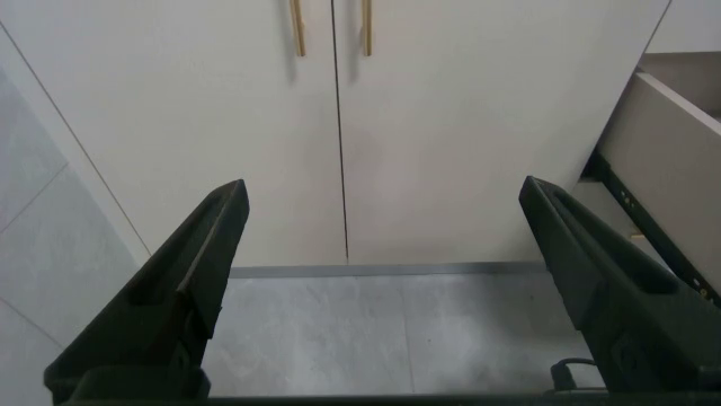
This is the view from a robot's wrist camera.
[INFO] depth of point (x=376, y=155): 56.2 cm
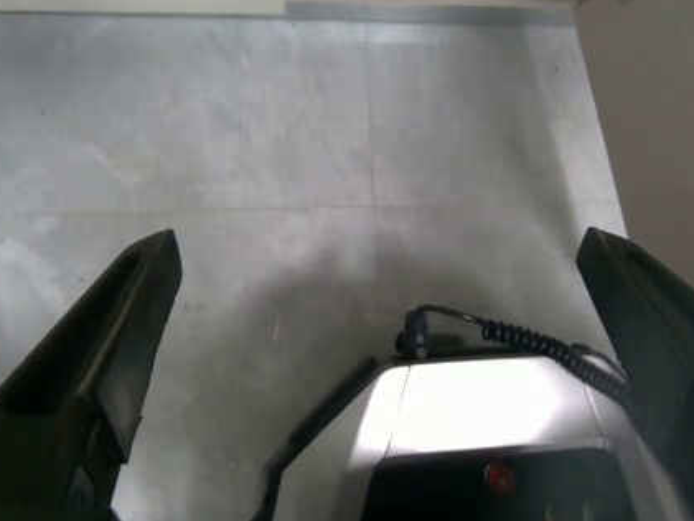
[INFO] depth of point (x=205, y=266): 72.5 cm
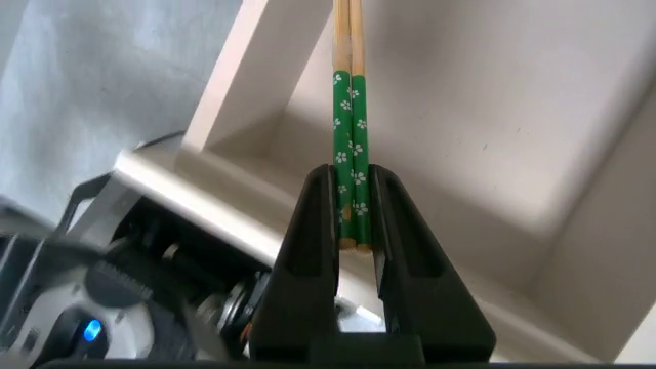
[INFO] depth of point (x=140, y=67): 80.9 cm
